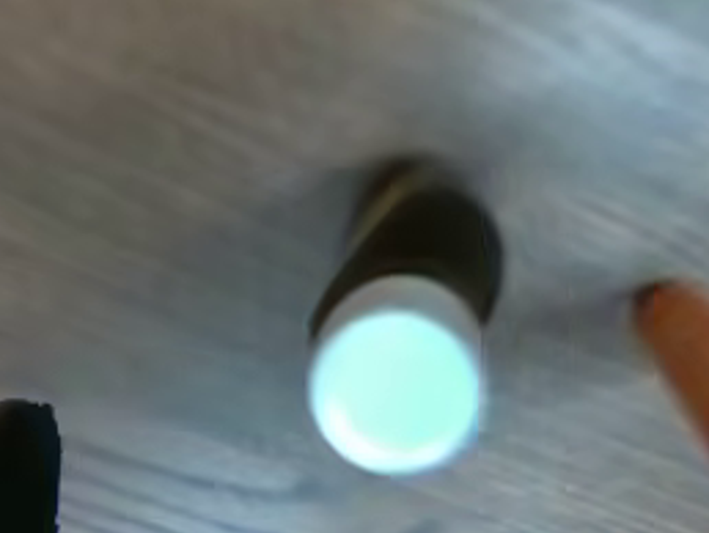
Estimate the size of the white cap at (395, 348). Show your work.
Physical span ~ 3.2 cm
Opposite edges: (395, 276), (395, 473)
Span in pixels = 473 - 276 = 197 px
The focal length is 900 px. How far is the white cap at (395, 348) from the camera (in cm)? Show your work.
Depth = focal length * physical span / span in pixels = 900 * 3.2 / 197 = 14.6 cm
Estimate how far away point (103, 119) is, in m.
0.250
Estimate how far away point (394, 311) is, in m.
0.145
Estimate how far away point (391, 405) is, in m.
0.145
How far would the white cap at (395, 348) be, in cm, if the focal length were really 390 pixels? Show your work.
Depth = focal length * physical span / span in pixels = 390 * 3.2 / 197 = 6.3 cm
